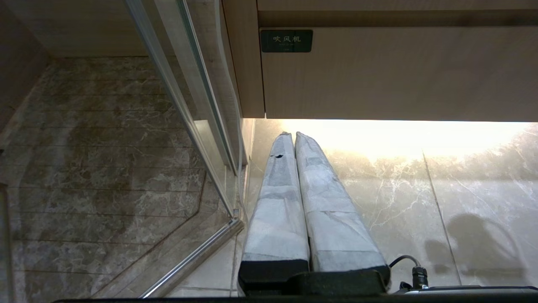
So how long's the black label seen at x=280, y=41? Tell me briefly.
Roughly 95 millimetres.

How wide is the black label seen at x=280, y=41, so I know how far to open the claw? Answer in a sentence.
It measures about 41 millimetres.

How far into the scene is the black label seen at x=280, y=41, counting from the camera? Tell me briefly.
508 millimetres or so.

